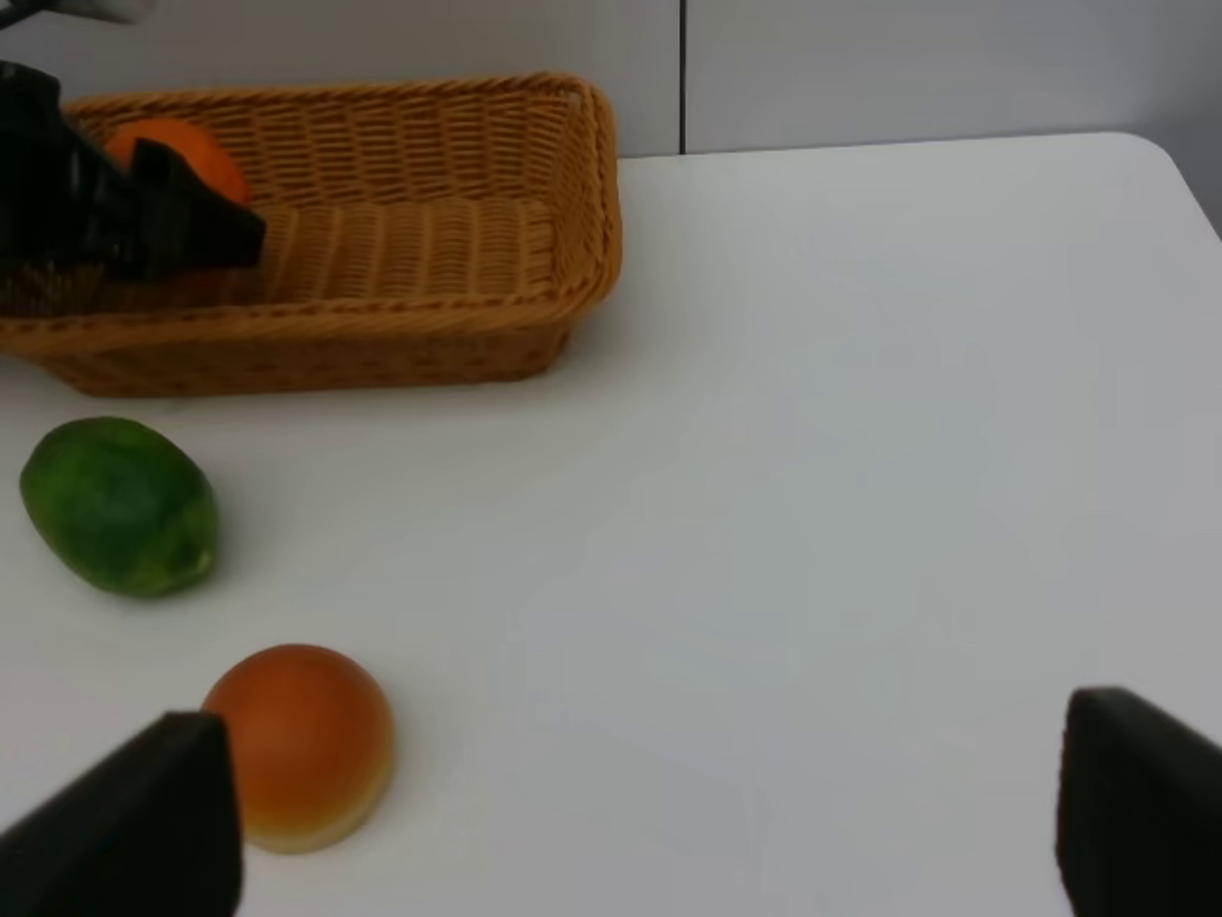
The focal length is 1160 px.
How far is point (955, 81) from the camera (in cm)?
65.2
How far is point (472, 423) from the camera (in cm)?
53.7
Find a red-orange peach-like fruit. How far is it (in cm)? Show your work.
Location: (300, 744)
Edges: (277, 646), (340, 840)
Apparent size = √((340 − 277)² + (840 − 646)²) = 204 px
True size ≈ 6.9 cm
Depth = focal length × true size ÷ apparent size = 1160 × 6.9 ÷ 204 = 39.2 cm
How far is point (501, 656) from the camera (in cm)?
45.2
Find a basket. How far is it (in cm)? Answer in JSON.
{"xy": [442, 230], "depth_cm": 64.0}
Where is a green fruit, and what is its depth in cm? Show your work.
Location: (117, 507)
Edges: (50, 434), (198, 582)
Apparent size = √((198 − 50)² + (582 − 434)²) = 209 px
True size ≈ 8.2 cm
Depth = focal length × true size ÷ apparent size = 1160 × 8.2 ÷ 209 = 45.5 cm
